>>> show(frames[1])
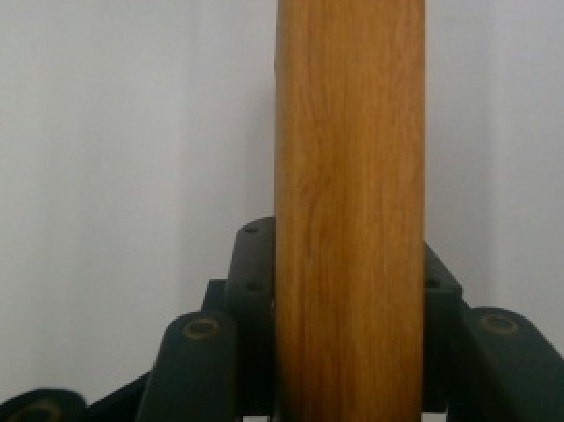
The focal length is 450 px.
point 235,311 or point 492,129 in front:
point 235,311
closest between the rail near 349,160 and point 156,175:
the rail near 349,160
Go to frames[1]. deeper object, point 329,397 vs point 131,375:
point 131,375
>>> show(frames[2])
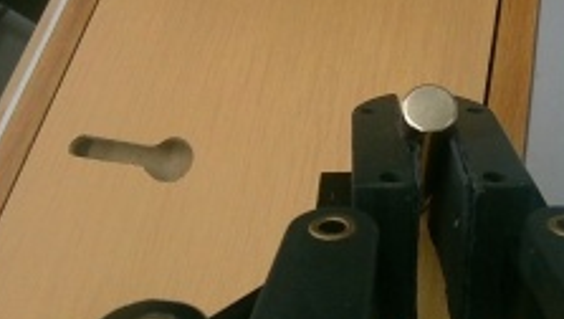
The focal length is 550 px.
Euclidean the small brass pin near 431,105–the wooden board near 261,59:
5.0 centimeters
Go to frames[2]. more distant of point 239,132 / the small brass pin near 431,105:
point 239,132
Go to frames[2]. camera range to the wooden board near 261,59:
12.9 centimeters
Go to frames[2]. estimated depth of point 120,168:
12.2 centimeters
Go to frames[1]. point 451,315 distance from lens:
7.9 centimeters
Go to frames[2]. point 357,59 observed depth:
12.4 centimeters
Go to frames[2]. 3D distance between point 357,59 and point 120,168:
5.6 centimeters
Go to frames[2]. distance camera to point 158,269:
11.1 centimeters
